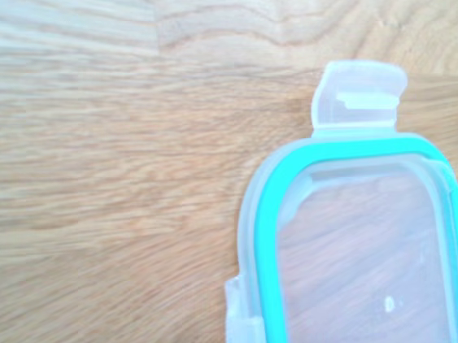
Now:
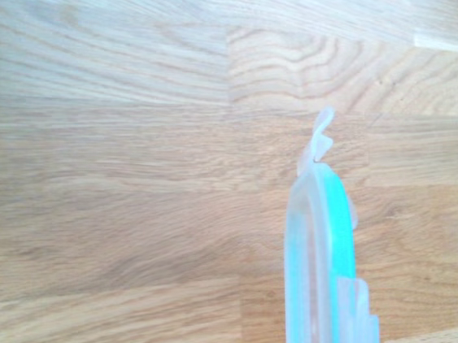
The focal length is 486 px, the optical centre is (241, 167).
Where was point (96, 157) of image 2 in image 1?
out of view
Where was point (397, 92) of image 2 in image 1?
[404, 39]
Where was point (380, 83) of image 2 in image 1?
[384, 23]
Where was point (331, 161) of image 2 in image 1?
hidden
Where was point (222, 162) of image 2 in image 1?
[153, 176]
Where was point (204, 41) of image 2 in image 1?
out of view
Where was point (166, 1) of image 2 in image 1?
out of view
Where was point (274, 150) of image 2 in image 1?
[246, 143]
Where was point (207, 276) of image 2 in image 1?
out of view
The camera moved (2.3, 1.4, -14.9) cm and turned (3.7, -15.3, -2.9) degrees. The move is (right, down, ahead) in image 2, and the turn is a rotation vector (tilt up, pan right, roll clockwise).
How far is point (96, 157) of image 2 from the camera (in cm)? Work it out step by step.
Match in image 1: out of view, so can't triangulate
Depth by eye ~ 25.9 cm
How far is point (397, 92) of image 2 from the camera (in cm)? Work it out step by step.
Match in image 1: (404, 39)
Lens distortion: small
With the camera's turn undone = (404, 39) rotated by (-3.7, 15.3, 2.9) degrees = (569, 70)
Disparity in x = 569 - 397 = 172 px
Pixels from centre = 569 - 241 = 328 px
Depth = (focal length * move right - pixels from centre * move ahead) / disparity = (486 * 2.3 - 328 * (-14.9)) / 172 = (1117.8 - (-4887.2)) / 172 = 6005 / 172 = 34.9 cm
